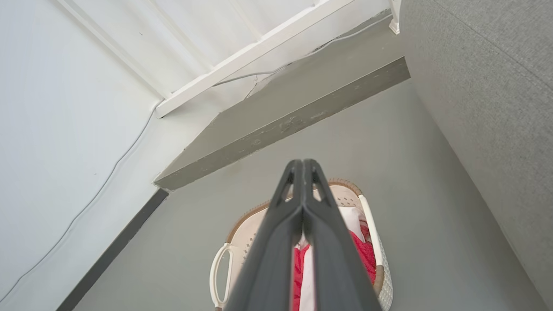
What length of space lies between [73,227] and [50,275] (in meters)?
0.177

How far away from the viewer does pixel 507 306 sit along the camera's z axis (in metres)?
0.321

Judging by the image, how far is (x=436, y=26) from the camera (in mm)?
298

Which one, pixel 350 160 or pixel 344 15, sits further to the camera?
pixel 344 15

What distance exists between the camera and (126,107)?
891 mm

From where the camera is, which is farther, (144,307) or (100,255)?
(100,255)

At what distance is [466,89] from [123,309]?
3.189 feet

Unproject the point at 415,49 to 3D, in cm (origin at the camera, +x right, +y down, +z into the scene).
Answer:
(20.6, -15.6, 36.6)

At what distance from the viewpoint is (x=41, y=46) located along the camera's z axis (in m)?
0.725

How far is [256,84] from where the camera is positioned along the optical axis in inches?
42.33

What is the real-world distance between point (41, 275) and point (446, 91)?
1.220 metres

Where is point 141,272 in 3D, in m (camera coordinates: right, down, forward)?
(-0.414, 0.359, 0.844)

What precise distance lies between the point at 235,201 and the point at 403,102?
535mm

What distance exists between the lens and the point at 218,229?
759mm

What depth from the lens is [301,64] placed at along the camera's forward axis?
0.944m

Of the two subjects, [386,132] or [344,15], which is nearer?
[386,132]

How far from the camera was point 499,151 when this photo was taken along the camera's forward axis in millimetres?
222

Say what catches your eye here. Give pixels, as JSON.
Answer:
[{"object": "laundry basket", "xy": [218, 276]}]
